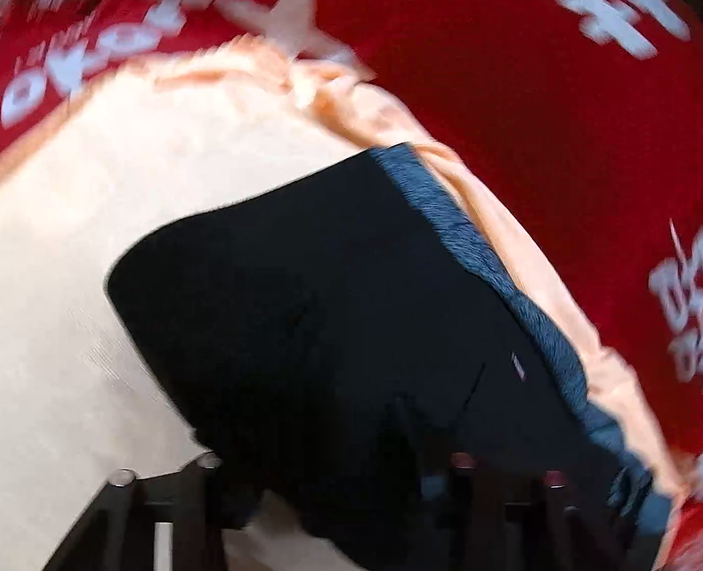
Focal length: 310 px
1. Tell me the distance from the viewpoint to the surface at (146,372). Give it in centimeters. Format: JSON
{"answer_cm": 11.1}
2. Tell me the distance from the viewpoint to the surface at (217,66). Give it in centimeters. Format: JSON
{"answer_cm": 19.0}
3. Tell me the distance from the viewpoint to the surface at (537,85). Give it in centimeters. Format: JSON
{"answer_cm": 14.5}
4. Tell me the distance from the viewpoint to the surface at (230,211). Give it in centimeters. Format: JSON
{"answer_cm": 14.1}
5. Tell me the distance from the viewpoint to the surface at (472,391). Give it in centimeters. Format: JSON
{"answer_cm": 13.9}
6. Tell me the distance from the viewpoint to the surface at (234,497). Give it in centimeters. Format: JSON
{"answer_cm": 6.3}
